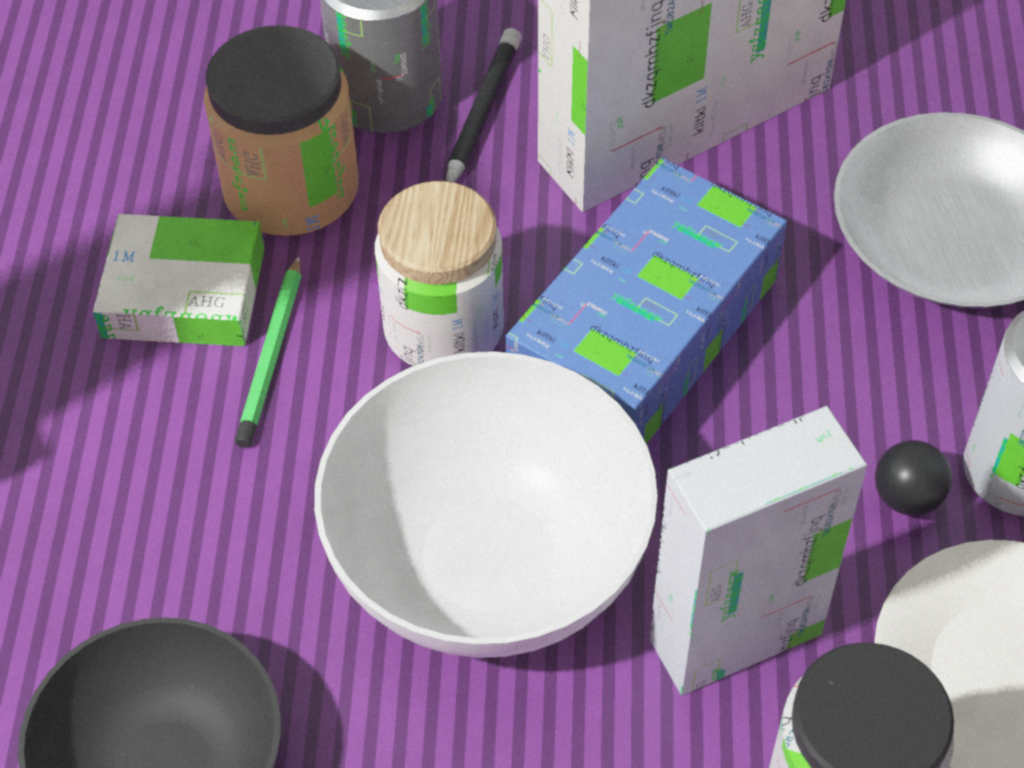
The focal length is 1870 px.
> What distance is point column 828, row 412 from the camera at? (in cm) Roughly is fine.
The camera is 90 cm from point column 828, row 412.
> Depth to point column 193, row 731, please. (in cm) Roughly is fine.
Point column 193, row 731 sits about 99 cm away.
> Say the depth of the box at column 180, row 280. (in cm) Roughly is fine.
Its depth is about 114 cm.
> What is the depth value of the pencil at column 268, row 357? (in cm) Roughly is fine.
Somewhere near 112 cm.
> From where this photo was taken, how far away is the ball at column 913, row 477? (in cm) Roughly is fine.
104 cm.
